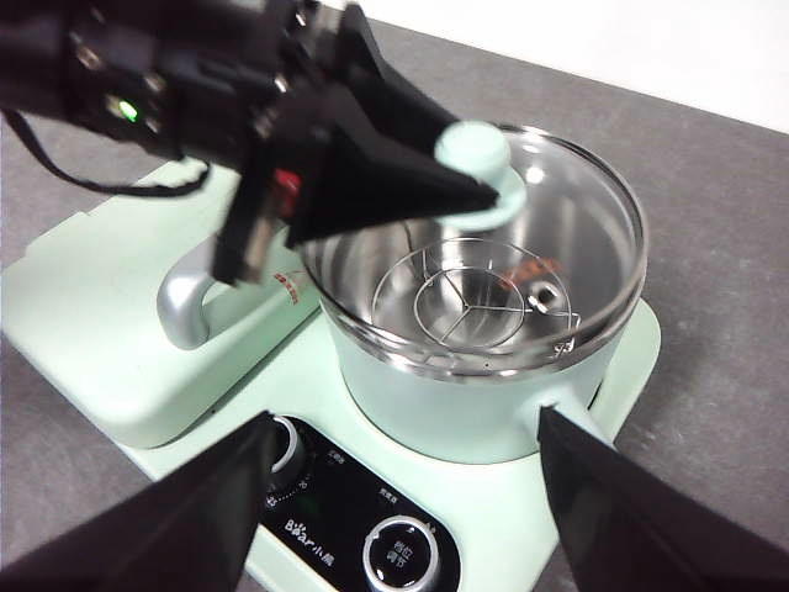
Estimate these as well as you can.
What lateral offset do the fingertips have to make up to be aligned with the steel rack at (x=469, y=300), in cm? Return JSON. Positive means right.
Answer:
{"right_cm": 3.6}
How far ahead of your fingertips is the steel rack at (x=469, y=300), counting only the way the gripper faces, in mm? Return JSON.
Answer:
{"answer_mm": 186}
